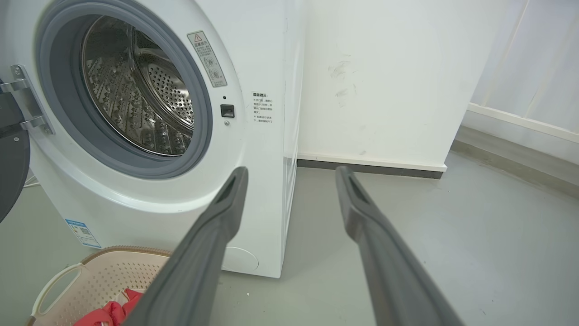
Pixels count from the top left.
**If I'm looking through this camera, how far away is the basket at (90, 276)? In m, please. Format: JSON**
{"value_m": 0.492}

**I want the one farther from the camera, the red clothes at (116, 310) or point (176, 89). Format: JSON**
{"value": "point (176, 89)"}

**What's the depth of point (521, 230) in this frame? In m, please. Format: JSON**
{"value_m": 0.780}

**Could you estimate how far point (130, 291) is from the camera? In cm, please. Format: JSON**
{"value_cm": 54.6}

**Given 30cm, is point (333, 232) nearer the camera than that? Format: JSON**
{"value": false}

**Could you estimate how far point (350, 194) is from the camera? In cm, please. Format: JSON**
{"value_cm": 9.3}

